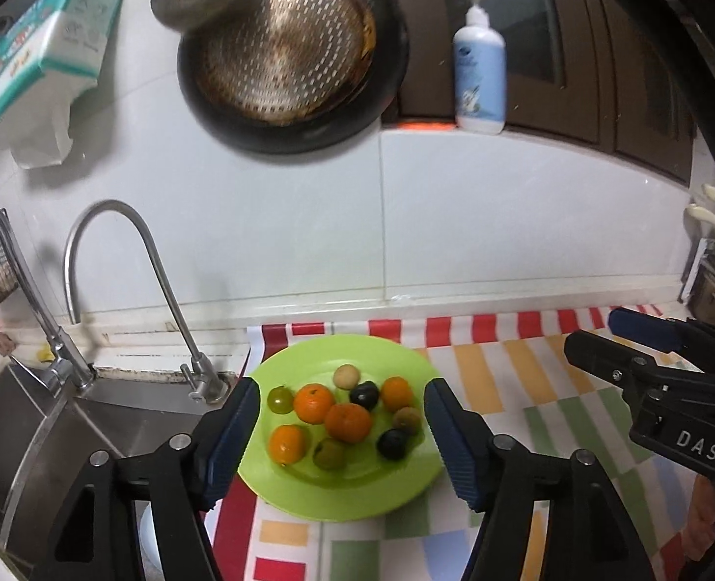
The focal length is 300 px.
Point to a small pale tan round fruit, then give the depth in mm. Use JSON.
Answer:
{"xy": [345, 376], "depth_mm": 296}

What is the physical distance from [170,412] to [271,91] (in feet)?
1.223

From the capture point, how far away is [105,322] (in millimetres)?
372

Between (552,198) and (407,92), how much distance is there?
0.222 meters

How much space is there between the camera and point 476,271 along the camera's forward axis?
0.364 meters

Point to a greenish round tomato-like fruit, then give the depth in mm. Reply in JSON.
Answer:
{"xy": [280, 399], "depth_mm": 275}

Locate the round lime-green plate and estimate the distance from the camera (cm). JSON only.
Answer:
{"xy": [409, 486], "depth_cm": 19.9}

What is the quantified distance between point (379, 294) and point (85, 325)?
51.0 cm

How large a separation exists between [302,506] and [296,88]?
1.114ft

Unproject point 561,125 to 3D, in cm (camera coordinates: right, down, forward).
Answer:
(30.1, -24.4, 31.8)

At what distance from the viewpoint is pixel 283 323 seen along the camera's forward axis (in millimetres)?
371

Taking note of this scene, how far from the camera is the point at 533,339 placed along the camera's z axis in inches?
14.01

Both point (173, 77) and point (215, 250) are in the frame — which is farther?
point (215, 250)

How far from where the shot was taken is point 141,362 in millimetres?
356

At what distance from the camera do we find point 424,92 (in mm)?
307

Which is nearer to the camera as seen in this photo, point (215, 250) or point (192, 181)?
point (192, 181)

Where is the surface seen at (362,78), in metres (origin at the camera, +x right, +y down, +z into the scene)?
(0.007, -0.181, 0.211)

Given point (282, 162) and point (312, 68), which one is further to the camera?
point (282, 162)

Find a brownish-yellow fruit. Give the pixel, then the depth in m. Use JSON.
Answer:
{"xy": [404, 419], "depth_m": 0.246}

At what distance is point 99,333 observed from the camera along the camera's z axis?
0.374m

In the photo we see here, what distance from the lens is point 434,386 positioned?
106 mm

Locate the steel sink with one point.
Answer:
(25, 443)
